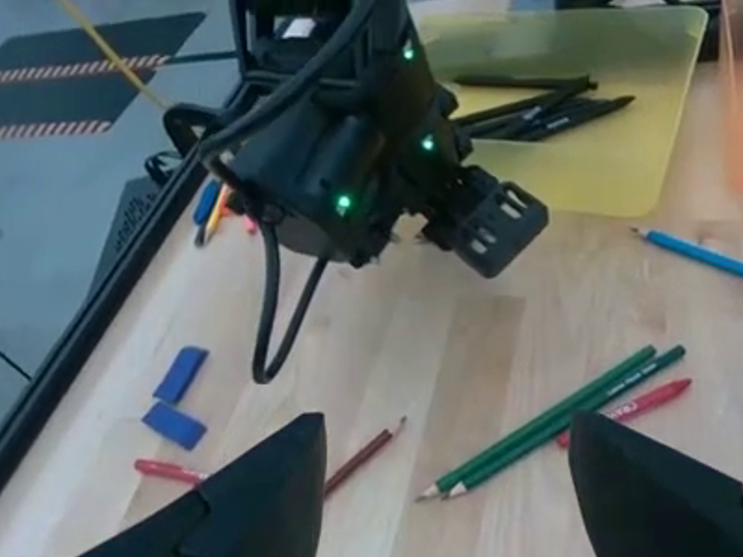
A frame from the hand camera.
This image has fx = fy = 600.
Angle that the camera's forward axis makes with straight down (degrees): 46
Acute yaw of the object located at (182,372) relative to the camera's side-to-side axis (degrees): 68
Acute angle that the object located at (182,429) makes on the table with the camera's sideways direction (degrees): 34
